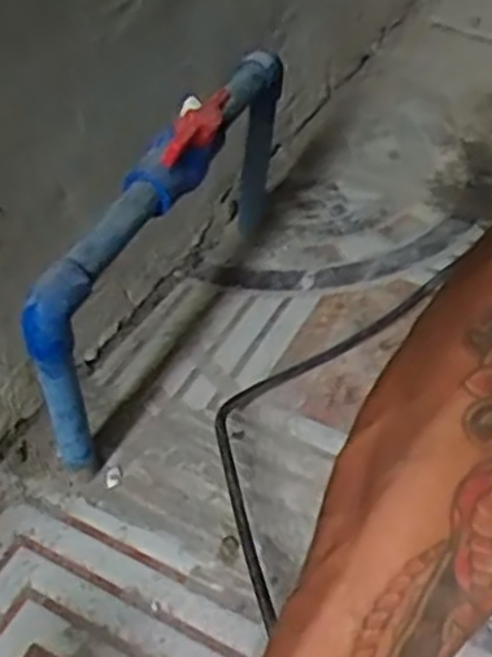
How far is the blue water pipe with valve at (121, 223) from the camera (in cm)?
52.2
